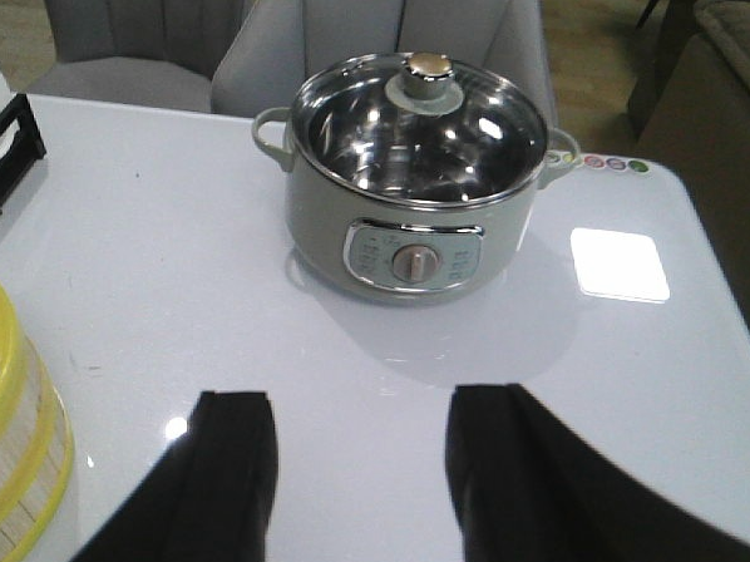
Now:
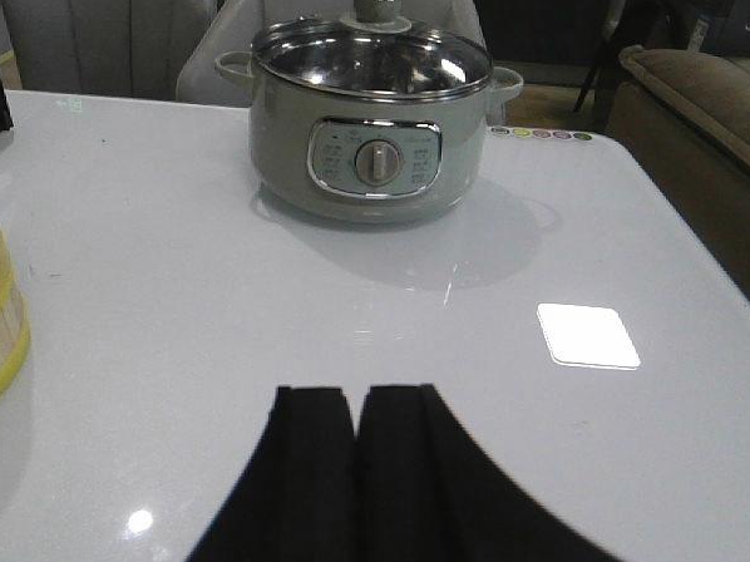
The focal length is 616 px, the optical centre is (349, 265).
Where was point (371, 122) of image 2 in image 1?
[411, 228]
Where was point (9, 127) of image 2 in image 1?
[43, 155]
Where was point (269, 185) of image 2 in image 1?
[304, 255]
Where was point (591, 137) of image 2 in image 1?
[648, 165]
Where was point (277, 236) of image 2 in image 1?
[311, 313]
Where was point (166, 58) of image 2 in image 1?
[199, 4]
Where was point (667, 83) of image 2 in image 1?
[743, 50]
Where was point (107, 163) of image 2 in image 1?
[142, 206]
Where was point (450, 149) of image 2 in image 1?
[493, 243]
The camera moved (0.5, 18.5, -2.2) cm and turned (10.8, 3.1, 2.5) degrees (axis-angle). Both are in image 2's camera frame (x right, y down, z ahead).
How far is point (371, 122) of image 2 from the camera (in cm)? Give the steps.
In image 1: (411, 228)
Lens distortion: small
Corrected for the turn = (411, 228) rotated by (-10.8, -3.1, -2.5) degrees = (379, 343)
Shift in y = 343 - 122 = 221 px
Pixels from centre = 343 - 265 = 78 px
Depth = (focal length · move down - pixels from centre · move ahead) / shift = (616 · 18.5 - 78 · (-2.2)) / 221 = (11396 - (-171.6)) / 221 = 11567.6 / 221 = 52.3 cm
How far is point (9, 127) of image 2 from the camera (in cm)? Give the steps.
In image 1: (43, 155)
Lens distortion: small
Corrected for the turn = (43, 155) rotated by (-10.8, -3.1, -2.5) degrees = (3, 285)
Shift in y = 285 - 127 = 158 px
Pixels from centre = 285 - 265 = 20 px
Depth = (focal length · move down - pixels from centre · move ahead) / shift = (616 · 18.5 - 20 · (-2.2)) / 158 = (11396 - (-44)) / 158 = 11440 / 158 = 72.4 cm
